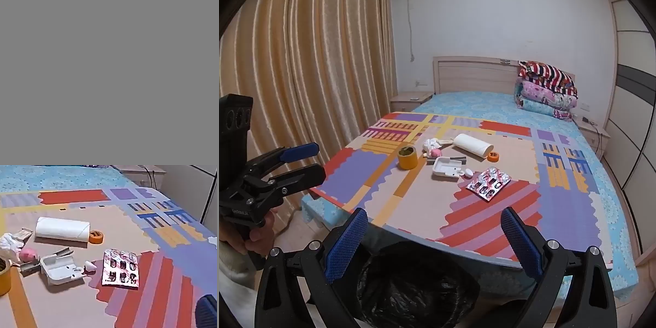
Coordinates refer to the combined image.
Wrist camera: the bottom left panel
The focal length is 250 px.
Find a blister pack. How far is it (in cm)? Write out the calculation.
Pixel: (121, 269)
Edge pixels: (102, 267), (138, 270)
Apparent size = √((138 - 102)² + (270 - 267)²) = 36 px
Real size ≈ 6.2 cm
Depth = focal length × real size / apparent size = 250 × 6.2 / 36 = 43.1 cm
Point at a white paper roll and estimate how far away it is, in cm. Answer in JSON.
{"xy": [62, 229], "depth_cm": 45.7}
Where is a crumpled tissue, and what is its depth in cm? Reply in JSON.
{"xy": [9, 246], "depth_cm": 39.0}
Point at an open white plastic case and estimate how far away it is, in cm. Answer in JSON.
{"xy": [58, 272], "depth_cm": 39.1}
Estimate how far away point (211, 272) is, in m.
0.456
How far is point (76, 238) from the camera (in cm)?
45.8
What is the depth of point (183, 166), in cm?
226.7
